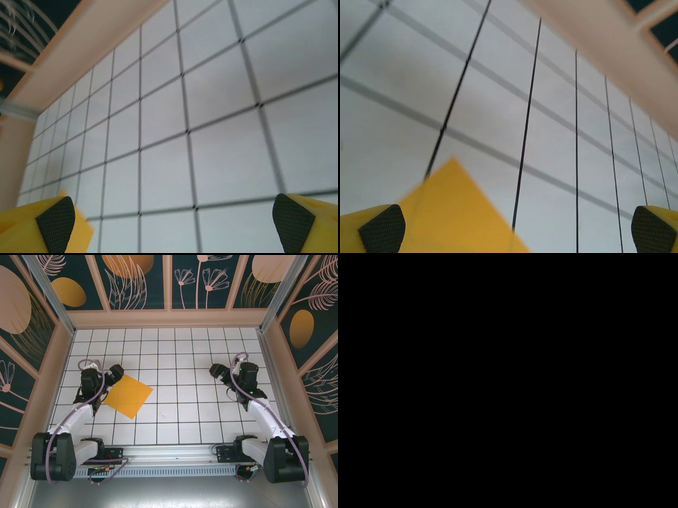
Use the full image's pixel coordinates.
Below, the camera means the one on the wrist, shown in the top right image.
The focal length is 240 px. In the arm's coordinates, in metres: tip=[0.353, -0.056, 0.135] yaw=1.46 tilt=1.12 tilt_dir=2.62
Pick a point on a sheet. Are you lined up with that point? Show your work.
Sheet: at (468, 224)
Where the gripper would land if lowered straight down: (410, 237)
Gap right in the image ≈ 0.049 m
Gap up in the image ≈ 0.013 m
Image right, in the arm's axes = (cos(yaw), sin(yaw)) = (cos(1.46), sin(1.46)) = (0.111, 0.994)
Image up, in the arm's axes = (-sin(yaw), cos(yaw)) = (-0.994, 0.111)
Move = gap right · image right + gap up · image up = 0.049 · (0.111, 0.994) + 0.013 · (-0.994, 0.111) = (-0.007, 0.050) m
Target = tip + move = (0.353, -0.056) + (-0.007, 0.050) = (0.346, -0.006) m
Length of the move = √((-0.007)² + 0.050²) = 0.050 m
Lined up (within 0.02 m)? 0.050 ≥ 0.02, so no
